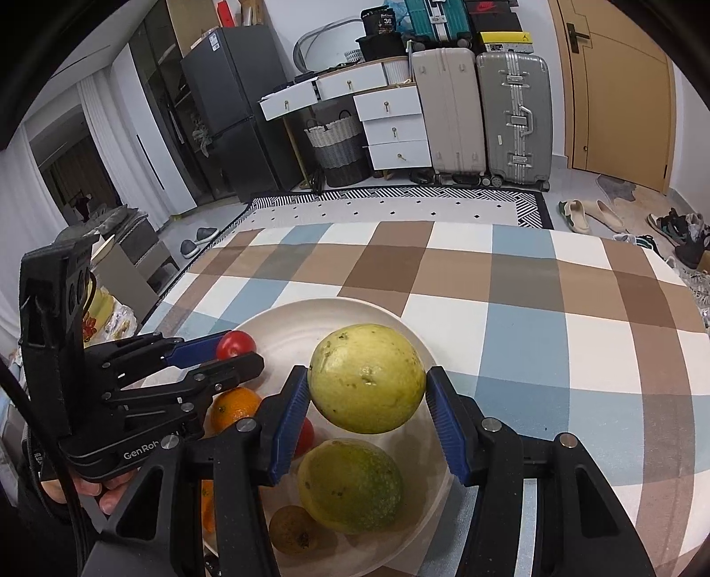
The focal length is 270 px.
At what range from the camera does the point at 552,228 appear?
36.79 inches

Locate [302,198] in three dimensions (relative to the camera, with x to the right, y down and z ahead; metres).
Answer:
(-0.449, -0.736, 1.713)

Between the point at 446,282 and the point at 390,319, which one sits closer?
the point at 390,319

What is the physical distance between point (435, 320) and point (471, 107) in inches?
53.14

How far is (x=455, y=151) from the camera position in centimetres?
122.9

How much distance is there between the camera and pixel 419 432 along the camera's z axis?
0.459 ft

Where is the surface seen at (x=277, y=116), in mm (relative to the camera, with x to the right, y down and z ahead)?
(-578, -1204, 1342)

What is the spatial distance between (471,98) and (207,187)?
247.0 cm

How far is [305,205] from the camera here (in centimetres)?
159.8

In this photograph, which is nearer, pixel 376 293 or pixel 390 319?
pixel 390 319

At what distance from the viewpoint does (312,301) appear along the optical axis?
20.7cm

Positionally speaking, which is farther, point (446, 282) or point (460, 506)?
point (446, 282)

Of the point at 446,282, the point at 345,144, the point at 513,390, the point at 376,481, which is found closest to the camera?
the point at 376,481

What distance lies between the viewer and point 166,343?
0.516ft

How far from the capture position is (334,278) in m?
0.27

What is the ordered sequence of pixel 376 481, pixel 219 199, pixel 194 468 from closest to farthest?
pixel 194 468
pixel 376 481
pixel 219 199

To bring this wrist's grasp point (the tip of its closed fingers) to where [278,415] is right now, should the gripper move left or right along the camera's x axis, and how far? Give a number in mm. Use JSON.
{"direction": "left", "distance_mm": 32}

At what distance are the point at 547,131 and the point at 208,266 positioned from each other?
1462mm

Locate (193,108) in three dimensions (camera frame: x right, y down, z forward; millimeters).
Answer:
(-1535, -1730, 1519)

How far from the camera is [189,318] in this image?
28.7 cm

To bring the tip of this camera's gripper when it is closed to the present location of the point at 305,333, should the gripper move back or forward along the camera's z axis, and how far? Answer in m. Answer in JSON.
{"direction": "forward", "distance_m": 0.083}

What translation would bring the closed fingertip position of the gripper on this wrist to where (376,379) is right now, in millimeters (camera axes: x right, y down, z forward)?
(2, -9, -27)

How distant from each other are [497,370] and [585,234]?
1.13 metres

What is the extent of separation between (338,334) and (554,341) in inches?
5.98

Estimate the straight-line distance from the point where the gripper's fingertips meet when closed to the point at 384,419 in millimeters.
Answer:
28

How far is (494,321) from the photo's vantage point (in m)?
0.19

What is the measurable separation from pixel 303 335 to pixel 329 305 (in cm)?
3.4
